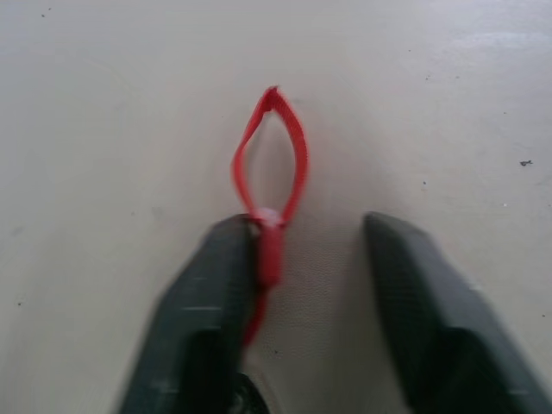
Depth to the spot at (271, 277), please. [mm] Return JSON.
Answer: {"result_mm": 87}
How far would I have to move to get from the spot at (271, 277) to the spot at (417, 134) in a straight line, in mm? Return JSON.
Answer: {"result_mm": 73}
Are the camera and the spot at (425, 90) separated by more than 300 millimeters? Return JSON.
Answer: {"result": false}
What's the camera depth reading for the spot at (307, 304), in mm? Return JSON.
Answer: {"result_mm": 96}
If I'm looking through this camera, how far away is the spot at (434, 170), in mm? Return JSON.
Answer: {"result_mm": 111}
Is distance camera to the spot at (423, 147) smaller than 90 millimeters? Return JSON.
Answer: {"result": false}
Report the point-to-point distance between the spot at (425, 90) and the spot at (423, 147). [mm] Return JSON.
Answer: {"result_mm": 25}
